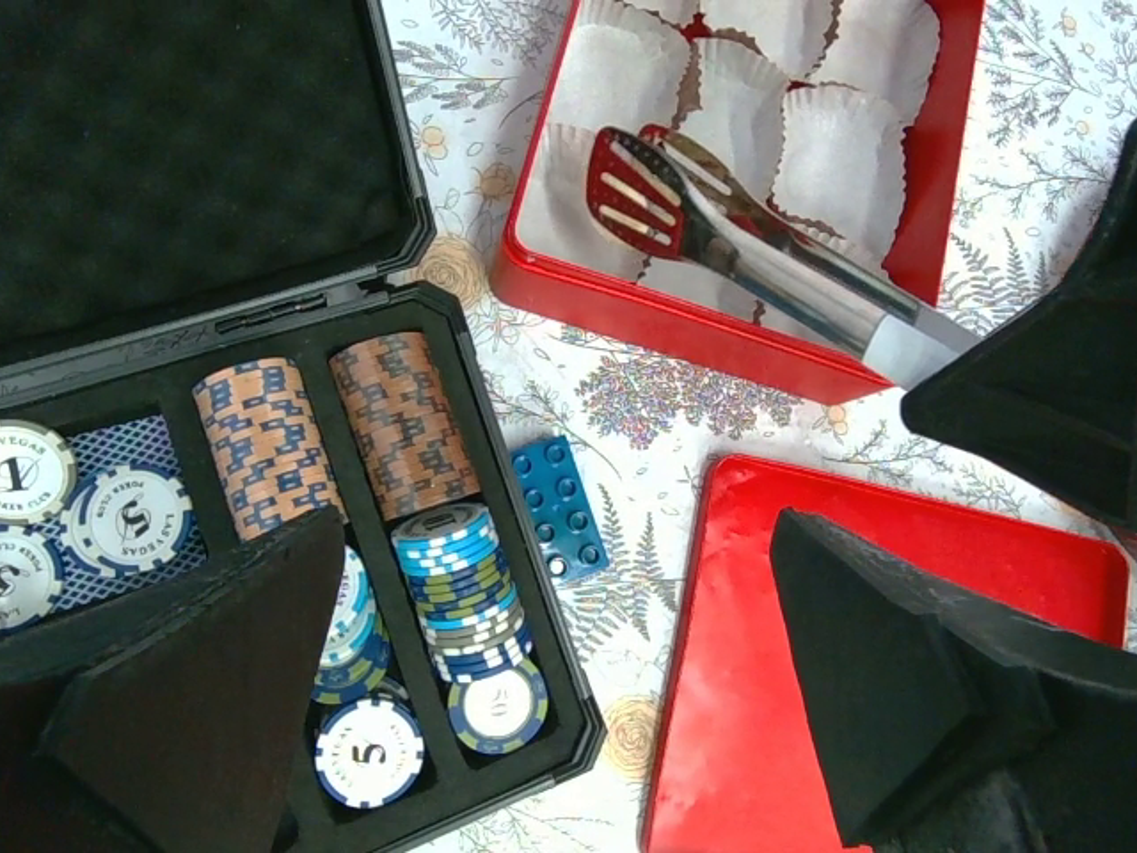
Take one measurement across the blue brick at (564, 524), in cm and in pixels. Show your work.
True span: about 6.3 cm
Edges: (535, 442), (582, 574)
Span in pixels = sqrt((582 - 535)^2 + (574 - 442)^2) = 140 px
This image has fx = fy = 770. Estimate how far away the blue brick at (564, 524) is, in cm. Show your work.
Distance = focal length * true span / span in pixels = 770 * 6.3 / 140 = 34.6 cm
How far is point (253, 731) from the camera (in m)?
0.11
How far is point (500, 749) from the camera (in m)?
0.30
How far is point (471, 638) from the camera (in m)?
0.28
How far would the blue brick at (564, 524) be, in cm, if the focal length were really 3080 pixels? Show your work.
Distance = focal length * true span / span in pixels = 3080 * 6.3 / 140 = 138.6 cm
